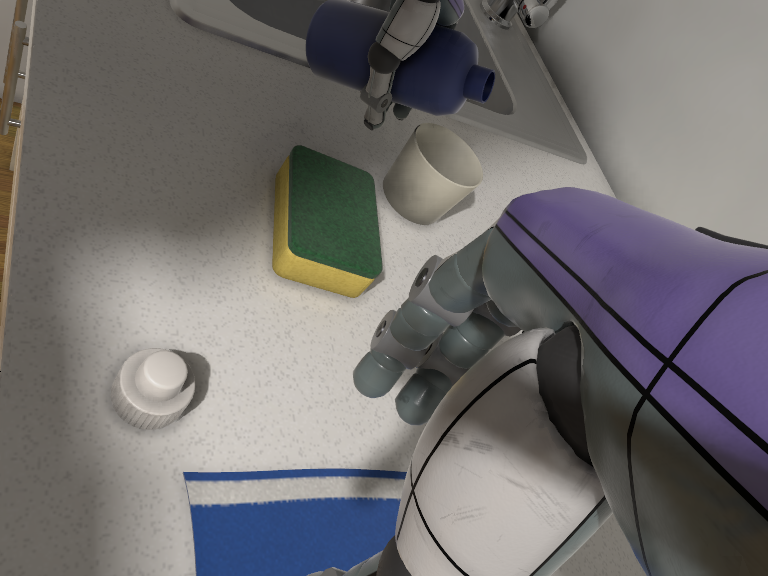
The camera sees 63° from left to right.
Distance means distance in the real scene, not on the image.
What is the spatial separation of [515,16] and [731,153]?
41.7cm

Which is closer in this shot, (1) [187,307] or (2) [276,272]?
(1) [187,307]

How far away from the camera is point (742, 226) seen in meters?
0.629

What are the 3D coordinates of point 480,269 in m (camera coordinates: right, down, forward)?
(0.023, -0.004, 0.151)

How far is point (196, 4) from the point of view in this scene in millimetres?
504

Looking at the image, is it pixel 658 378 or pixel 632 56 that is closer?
pixel 658 378

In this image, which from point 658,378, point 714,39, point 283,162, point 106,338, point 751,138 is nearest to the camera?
point 658,378

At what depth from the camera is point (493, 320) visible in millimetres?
191

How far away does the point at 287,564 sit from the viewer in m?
0.297

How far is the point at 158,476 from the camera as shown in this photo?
288 millimetres

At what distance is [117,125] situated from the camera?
0.392 m

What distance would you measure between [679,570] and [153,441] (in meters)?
0.274

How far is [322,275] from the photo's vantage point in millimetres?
394

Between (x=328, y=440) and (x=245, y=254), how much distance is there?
127mm

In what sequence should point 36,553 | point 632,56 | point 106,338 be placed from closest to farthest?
point 36,553 → point 106,338 → point 632,56

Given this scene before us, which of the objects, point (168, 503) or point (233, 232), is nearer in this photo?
point (168, 503)

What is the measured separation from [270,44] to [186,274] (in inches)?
10.27

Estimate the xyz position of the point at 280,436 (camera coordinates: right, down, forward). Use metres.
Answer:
(-0.055, 0.079, 0.333)

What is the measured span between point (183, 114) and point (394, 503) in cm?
29.1

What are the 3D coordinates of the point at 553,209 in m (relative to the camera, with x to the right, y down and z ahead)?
(0.032, -0.015, 0.116)

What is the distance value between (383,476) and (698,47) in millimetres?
613

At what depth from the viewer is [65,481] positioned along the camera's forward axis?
266 mm

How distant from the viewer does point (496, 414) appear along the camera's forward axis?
89 mm
